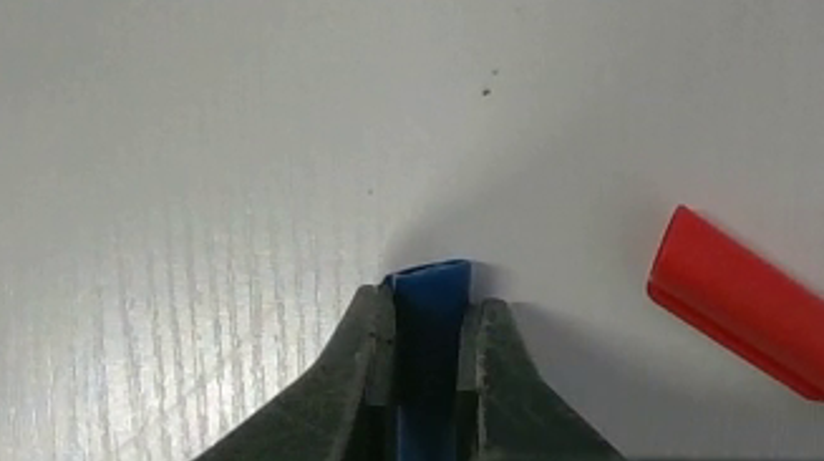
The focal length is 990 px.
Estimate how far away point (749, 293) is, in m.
0.140
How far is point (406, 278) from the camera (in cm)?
14.8
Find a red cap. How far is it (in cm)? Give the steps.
Location: (709, 280)
Opposite edges: (753, 361), (802, 288)
Span in the image = √((802 - 753)² + (361 - 288)²) = 88 px
True span ≈ 1.3 cm
Distance = focal length × true span / span in the image = 990 × 1.3 / 88 = 14.6 cm
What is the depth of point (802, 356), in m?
0.141
